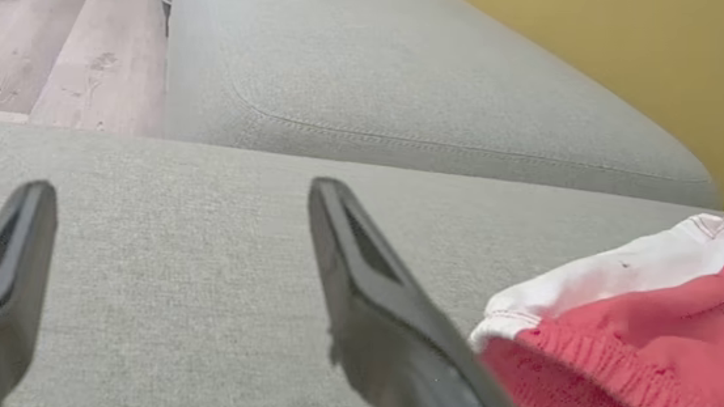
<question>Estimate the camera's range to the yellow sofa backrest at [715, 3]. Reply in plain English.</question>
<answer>In camera coordinates, the yellow sofa backrest at [715, 3] has a depth of 89.1 cm.</answer>
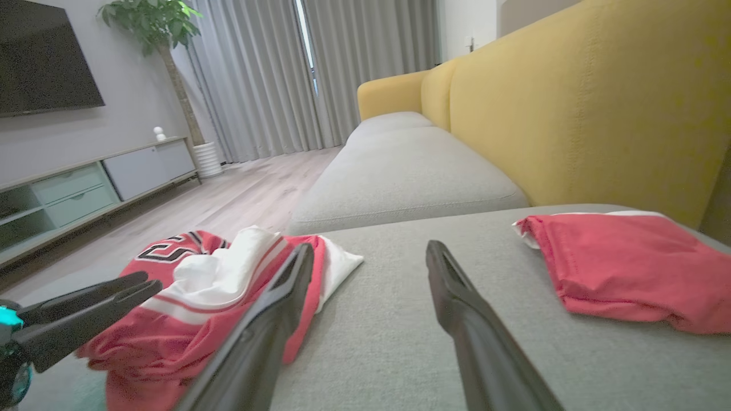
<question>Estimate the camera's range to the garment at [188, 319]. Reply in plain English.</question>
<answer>In camera coordinates, the garment at [188, 319] has a depth of 21.9 cm.</answer>
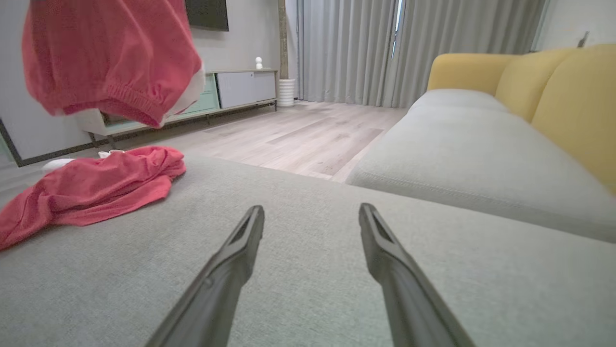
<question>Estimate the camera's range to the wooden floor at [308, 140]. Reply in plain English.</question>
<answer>In camera coordinates, the wooden floor at [308, 140] has a depth of 194.2 cm.</answer>
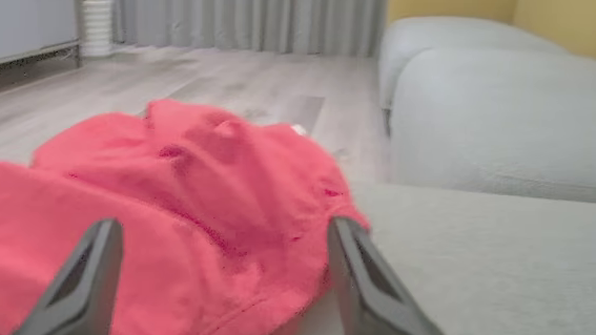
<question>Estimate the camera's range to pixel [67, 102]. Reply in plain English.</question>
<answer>In camera coordinates, pixel [67, 102] has a depth of 213.3 cm.</answer>
